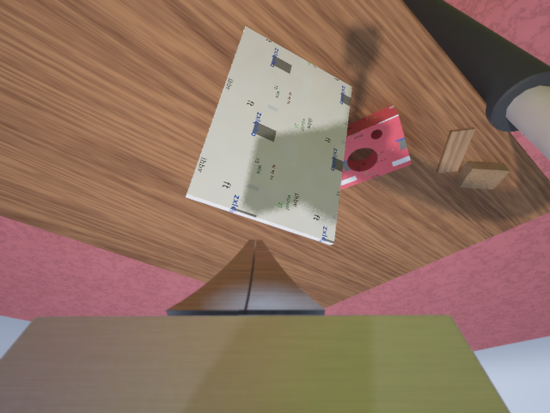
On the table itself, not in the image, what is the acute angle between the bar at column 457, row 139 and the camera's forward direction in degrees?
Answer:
11
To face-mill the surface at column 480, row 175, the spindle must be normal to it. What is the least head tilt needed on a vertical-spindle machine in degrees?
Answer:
0
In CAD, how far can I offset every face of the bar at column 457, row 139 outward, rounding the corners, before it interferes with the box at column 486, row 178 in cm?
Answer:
0.8
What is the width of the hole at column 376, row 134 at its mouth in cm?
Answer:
1.7
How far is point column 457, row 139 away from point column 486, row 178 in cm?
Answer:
10.4
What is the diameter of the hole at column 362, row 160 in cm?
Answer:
4.9
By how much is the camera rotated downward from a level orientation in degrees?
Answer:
42
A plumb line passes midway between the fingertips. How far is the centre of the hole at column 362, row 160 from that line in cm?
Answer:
22.4
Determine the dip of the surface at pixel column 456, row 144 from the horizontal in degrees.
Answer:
0
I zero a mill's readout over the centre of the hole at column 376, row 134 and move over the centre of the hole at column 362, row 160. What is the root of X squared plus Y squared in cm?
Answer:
5.0
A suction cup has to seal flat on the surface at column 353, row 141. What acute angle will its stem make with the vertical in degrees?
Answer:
0
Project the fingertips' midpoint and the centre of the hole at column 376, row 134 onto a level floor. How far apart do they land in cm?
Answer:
19.7
